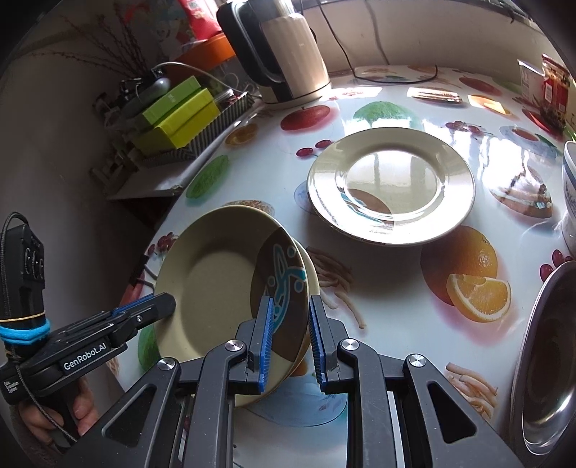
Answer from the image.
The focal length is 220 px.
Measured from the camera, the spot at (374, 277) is 5.6in away.
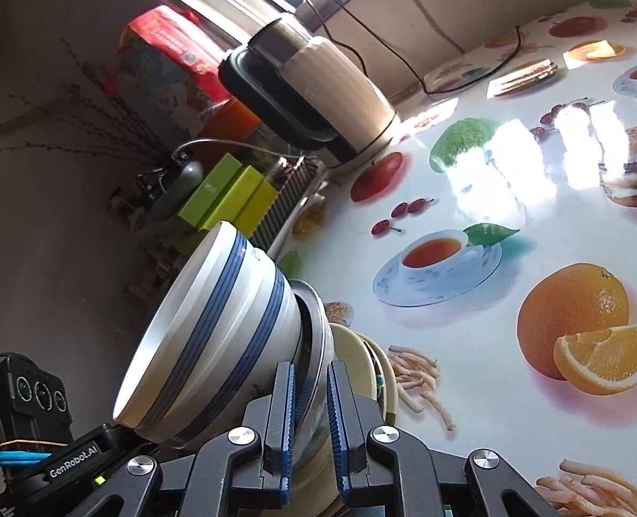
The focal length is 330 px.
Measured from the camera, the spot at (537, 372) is 4.9in away.
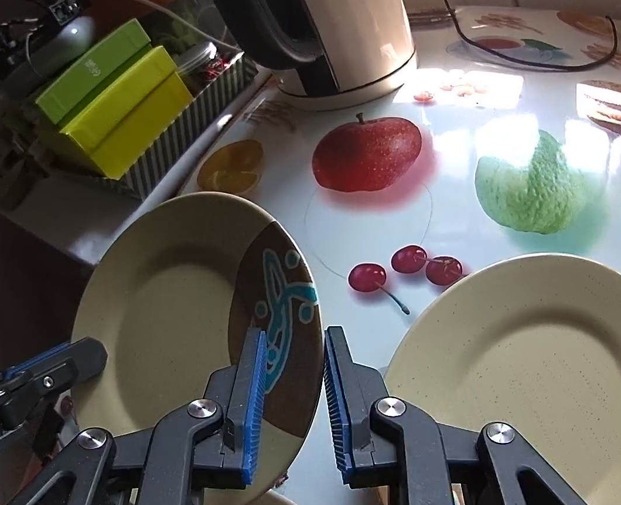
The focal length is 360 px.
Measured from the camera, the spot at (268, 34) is 7.7in away.
